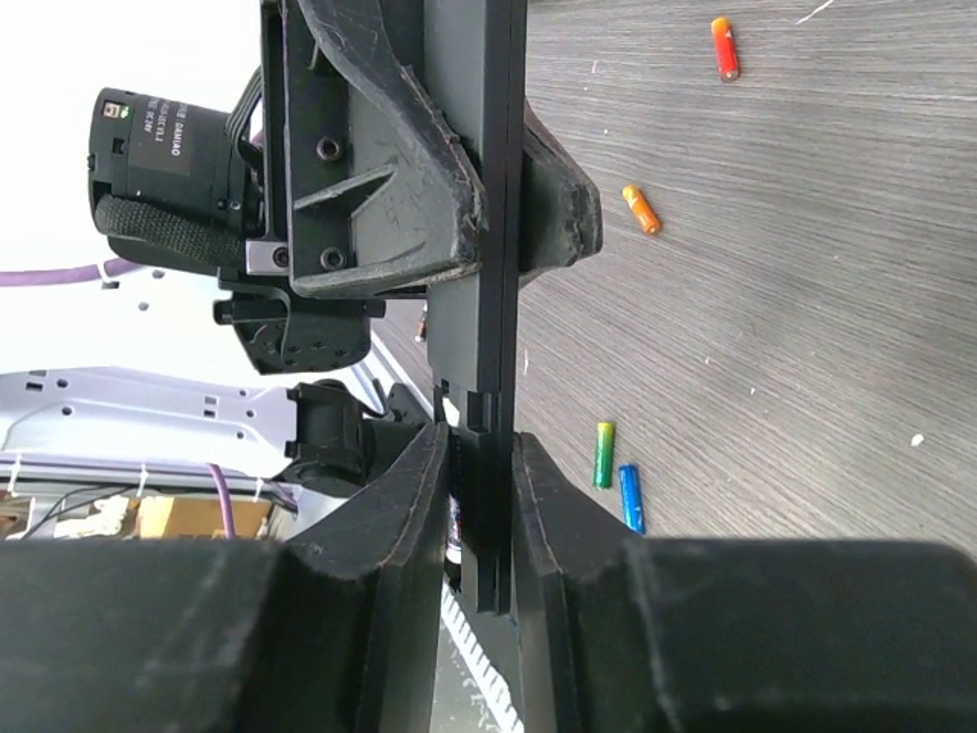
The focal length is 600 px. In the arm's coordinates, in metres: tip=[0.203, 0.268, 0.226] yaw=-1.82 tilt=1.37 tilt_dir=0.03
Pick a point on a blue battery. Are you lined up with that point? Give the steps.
Blue battery: at (629, 480)
Spot straight below the gripper: (865, 503)
Gap right in the image: about -0.127 m
Gap up in the image: about 0.026 m
Image right, in the arm's axes = (cos(yaw), sin(yaw)) = (cos(-1.82), sin(-1.82)) = (-0.247, -0.969)
Image up, in the arm's axes = (-sin(yaw), cos(yaw)) = (0.969, -0.247)
Move = gap right * image right + gap up * image up = -0.127 * (-0.247, -0.969) + 0.026 * (0.969, -0.247) = (0.057, 0.117) m
New position = tip + move = (0.203, 0.268) + (0.057, 0.117) = (0.260, 0.385) m
Length of the move = sqrt(0.057^2 + 0.117^2) = 0.130 m
Lined up (within 0.02 m)? 0.130 >= 0.02, so no
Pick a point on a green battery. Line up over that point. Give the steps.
Green battery: at (605, 428)
Spot straight below the gripper: (865, 503)
Gap right in the image: about -0.145 m
Gap up in the image: about 0.062 m
Image right, in the arm's axes = (cos(yaw), sin(yaw)) = (cos(-1.82), sin(-1.82)) = (-0.247, -0.969)
Image up, in the arm's axes = (-sin(yaw), cos(yaw)) = (0.969, -0.247)
Move = gap right * image right + gap up * image up = -0.145 * (-0.247, -0.969) + 0.062 * (0.969, -0.247) = (0.096, 0.125) m
New position = tip + move = (0.203, 0.268) + (0.096, 0.125) = (0.299, 0.393) m
Length of the move = sqrt(0.096^2 + 0.125^2) = 0.158 m
Lined up to begin with (within 0.02 m)? 0.158 >= 0.02, so no
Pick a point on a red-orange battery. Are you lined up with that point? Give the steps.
Red-orange battery: at (724, 45)
Spot straight below the gripper: (865, 503)
Gap right in the image: about -0.018 m
Gap up in the image: about 0.276 m
Image right, in the arm's axes = (cos(yaw), sin(yaw)) = (cos(-1.82), sin(-1.82)) = (-0.247, -0.969)
Image up, in the arm's axes = (-sin(yaw), cos(yaw)) = (0.969, -0.247)
Move = gap right * image right + gap up * image up = -0.018 * (-0.247, -0.969) + 0.276 * (0.969, -0.247) = (0.272, -0.051) m
New position = tip + move = (0.203, 0.268) + (0.272, -0.051) = (0.475, 0.217) m
Length of the move = sqrt(0.272^2 + (-0.051)^2) = 0.277 m
Lined up (within 0.02 m)? 0.277 >= 0.02, so no
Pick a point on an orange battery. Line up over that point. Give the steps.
Orange battery: at (635, 199)
Spot straight below the gripper: (865, 503)
Gap right in the image: about -0.097 m
Gap up in the image: about 0.211 m
Image right, in the arm's axes = (cos(yaw), sin(yaw)) = (cos(-1.82), sin(-1.82)) = (-0.247, -0.969)
Image up, in the arm's axes = (-sin(yaw), cos(yaw)) = (0.969, -0.247)
Move = gap right * image right + gap up * image up = -0.097 * (-0.247, -0.969) + 0.211 * (0.969, -0.247) = (0.228, 0.042) m
New position = tip + move = (0.203, 0.268) + (0.228, 0.042) = (0.431, 0.310) m
Length of the move = sqrt(0.228^2 + 0.042^2) = 0.232 m
Lined up to begin with (within 0.02 m)? 0.232 >= 0.02, so no
